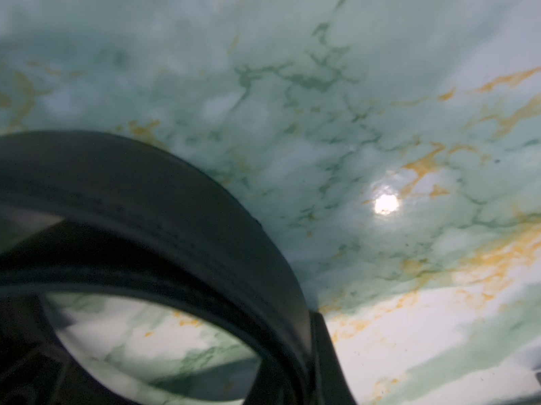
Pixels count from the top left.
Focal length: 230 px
Q: So which is further, pixel (64, 28) or pixel (332, 309)?
A: pixel (332, 309)
Q: So which is further, pixel (343, 54) or pixel (510, 325)?
A: pixel (510, 325)
Q: Pixel (64, 28) from pixel (474, 75), distance? Give it in m. Number only.
A: 0.111
